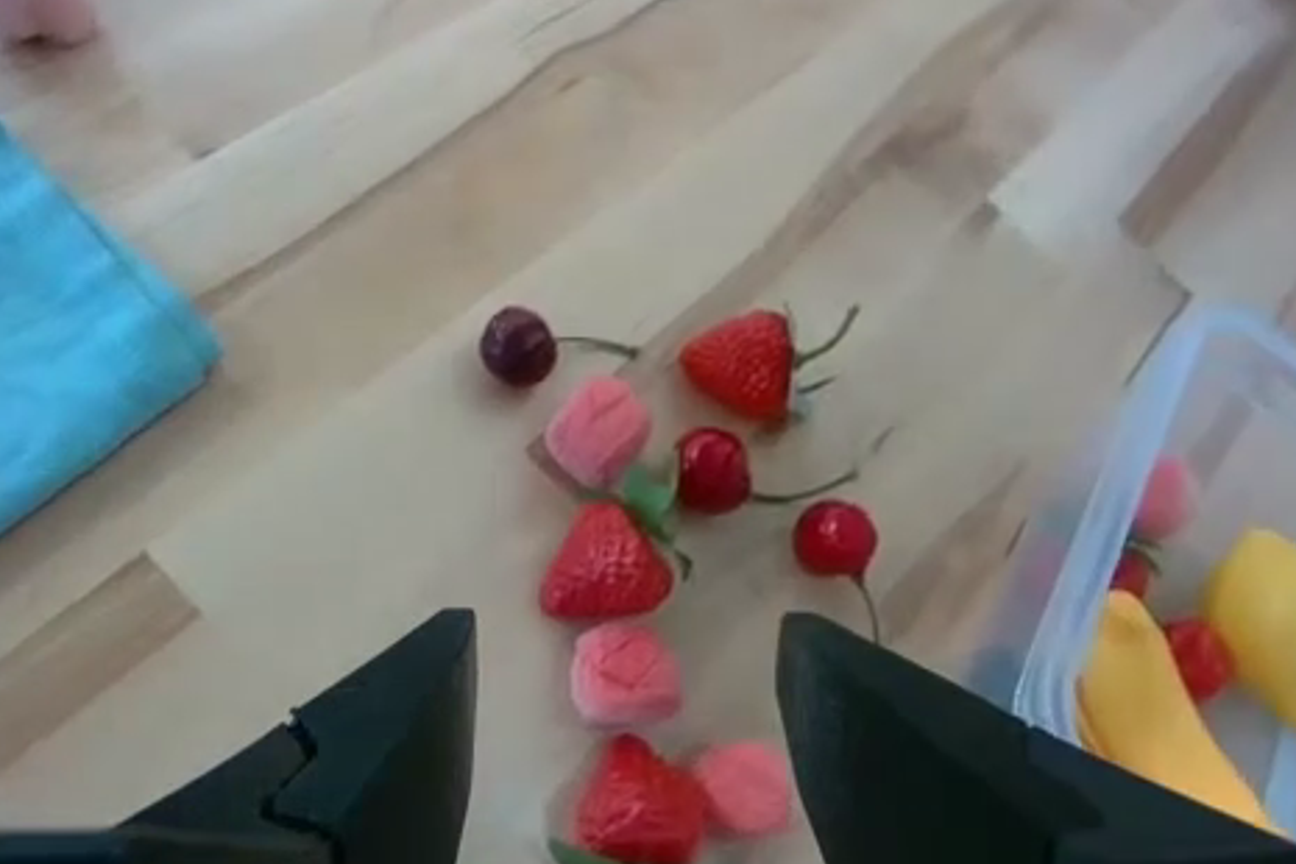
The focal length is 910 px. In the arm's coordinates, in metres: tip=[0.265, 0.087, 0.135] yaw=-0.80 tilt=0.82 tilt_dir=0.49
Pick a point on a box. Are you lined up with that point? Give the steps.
Box: at (1210, 595)
Where the gripper would land, going straight down: (440, 790)
Offset right in the picture ≈ 0.246 m
Offset up in the picture ≈ 0.064 m
Picture right, in the arm's axes = (cos(yaw), sin(yaw)) = (cos(-0.80), sin(-0.80)) = (0.697, -0.717)
Picture up, in the arm's axes = (-sin(yaw), cos(yaw)) = (0.717, 0.697)
Move = offset right * picture right + offset up * picture up = 0.246 * (0.697, -0.717) + 0.064 * (0.717, 0.697) = (0.217, -0.132) m
Target = tip + move = (0.265, 0.087) + (0.217, -0.132) = (0.482, -0.045) m
Distance to move = sqrt(0.217^2 + (-0.132)^2) = 0.254 m
Lined up (within 0.02 m)? 0.254 >= 0.02, so no
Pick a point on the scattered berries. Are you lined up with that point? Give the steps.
Scattered berries: at (611, 569)
Where the gripper would land, going straight down: (440, 790)
Offset right in the picture ≈ 0.037 m
Offset up in the picture ≈ 0.053 m
Picture right, in the arm's axes = (cos(yaw), sin(yaw)) = (cos(-0.80), sin(-0.80)) = (0.697, -0.717)
Picture up, in the arm's axes = (-sin(yaw), cos(yaw)) = (0.717, 0.697)
Move = offset right * picture right + offset up * picture up = 0.037 * (0.697, -0.717) + 0.053 * (0.717, 0.697) = (0.064, 0.010) m
Target = tip + move = (0.265, 0.087) + (0.064, 0.010) = (0.329, 0.097) m
Distance to move = sqrt(0.064^2 + 0.010^2) = 0.065 m
Lined up (within 0.02 m)? 0.065 >= 0.02, so no
